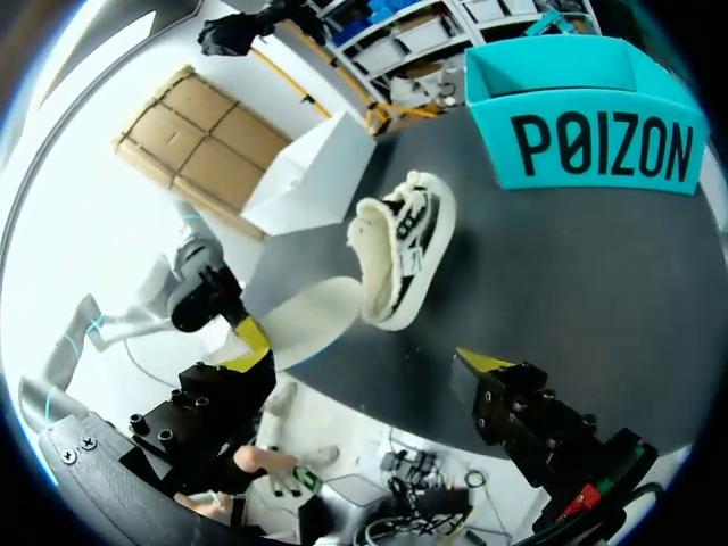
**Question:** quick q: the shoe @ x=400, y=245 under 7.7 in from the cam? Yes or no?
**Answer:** no

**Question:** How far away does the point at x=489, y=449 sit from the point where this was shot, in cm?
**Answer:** That's 18.1 cm.

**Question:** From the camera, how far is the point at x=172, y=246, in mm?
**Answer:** Approximately 285 mm.

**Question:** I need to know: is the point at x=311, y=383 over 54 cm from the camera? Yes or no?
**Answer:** no

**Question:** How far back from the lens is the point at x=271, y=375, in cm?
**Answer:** It's roughly 10.2 cm from the lens.

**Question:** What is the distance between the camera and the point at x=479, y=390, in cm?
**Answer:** The point at x=479, y=390 sits about 7.3 cm away.

